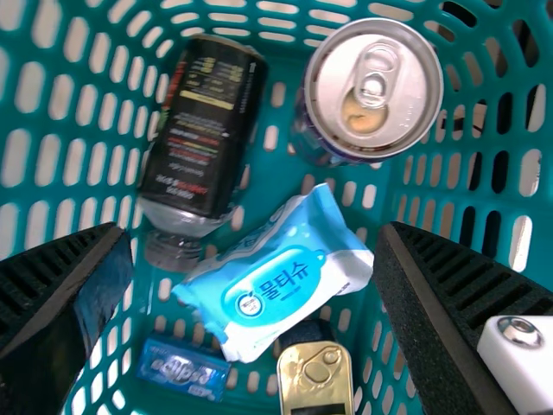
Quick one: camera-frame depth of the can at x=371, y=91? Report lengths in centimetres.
The camera is 13.6 centimetres from the can at x=371, y=91.
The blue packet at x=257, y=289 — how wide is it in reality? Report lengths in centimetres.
I'd estimate 7.8 centimetres.
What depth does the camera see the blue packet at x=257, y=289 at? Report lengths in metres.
Depth: 0.241 metres.
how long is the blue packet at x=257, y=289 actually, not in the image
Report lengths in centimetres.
Probably 13.8 centimetres.
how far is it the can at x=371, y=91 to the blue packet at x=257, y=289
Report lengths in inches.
Looks like 6.2 inches.
